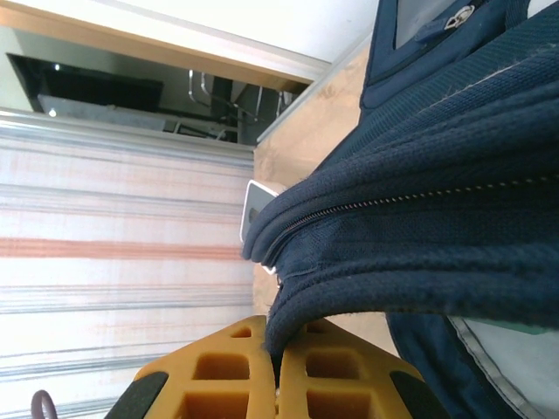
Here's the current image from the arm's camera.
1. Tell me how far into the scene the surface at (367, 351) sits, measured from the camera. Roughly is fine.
approx. 7 cm
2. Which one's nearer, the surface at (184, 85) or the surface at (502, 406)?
the surface at (502, 406)
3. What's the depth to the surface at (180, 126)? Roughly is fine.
approx. 322 cm
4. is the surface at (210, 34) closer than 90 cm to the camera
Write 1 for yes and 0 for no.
1
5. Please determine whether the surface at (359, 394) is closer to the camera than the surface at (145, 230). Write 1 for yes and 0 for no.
1
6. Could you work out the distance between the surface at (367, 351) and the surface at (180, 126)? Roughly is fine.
approx. 338 cm
